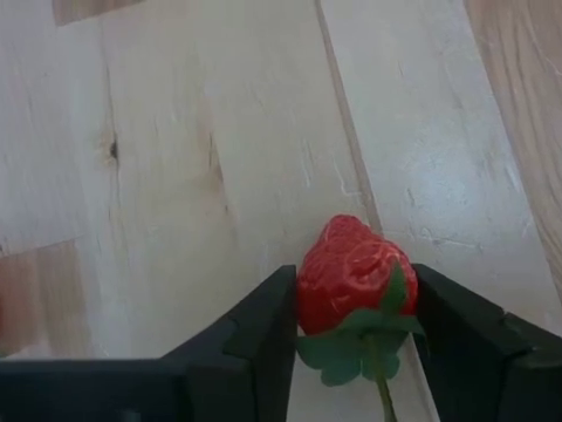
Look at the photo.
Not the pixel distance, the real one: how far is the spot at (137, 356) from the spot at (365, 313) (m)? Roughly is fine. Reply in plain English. The straight-line distance between the spot at (137, 356) and the spot at (365, 313) is 0.08 meters.
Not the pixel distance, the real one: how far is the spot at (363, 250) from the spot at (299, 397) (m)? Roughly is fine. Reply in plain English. The straight-line distance between the spot at (363, 250) and the spot at (299, 397) is 0.05 meters.
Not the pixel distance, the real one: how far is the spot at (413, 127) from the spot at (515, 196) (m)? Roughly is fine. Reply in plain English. The straight-line distance between the spot at (413, 127) and the spot at (515, 196) is 0.04 meters.
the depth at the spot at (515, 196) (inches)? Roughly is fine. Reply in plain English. Looking through the camera, the spot at (515, 196) is about 4 inches away.
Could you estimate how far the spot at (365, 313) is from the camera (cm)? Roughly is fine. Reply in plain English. Measured from the camera, the spot at (365, 313) is 8 centimeters away.
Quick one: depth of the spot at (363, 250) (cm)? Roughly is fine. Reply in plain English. The camera is separated from the spot at (363, 250) by 9 centimeters.
